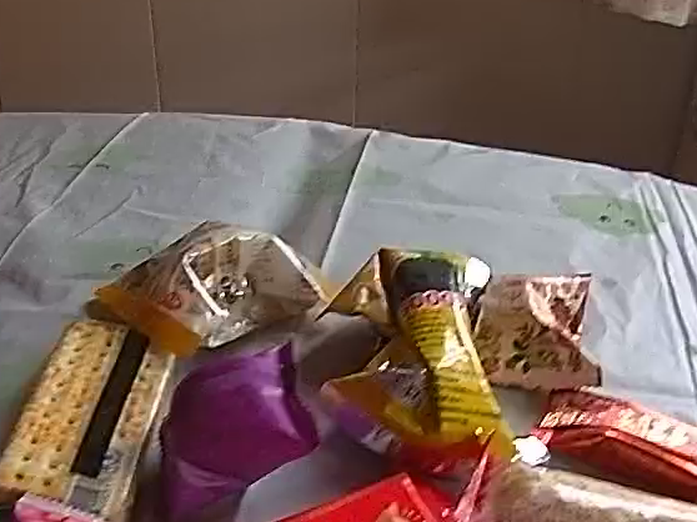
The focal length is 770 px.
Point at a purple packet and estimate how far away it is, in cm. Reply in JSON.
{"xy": [239, 418], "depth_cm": 23.7}
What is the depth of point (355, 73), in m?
1.316
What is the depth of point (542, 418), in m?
0.281
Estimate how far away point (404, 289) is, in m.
0.288
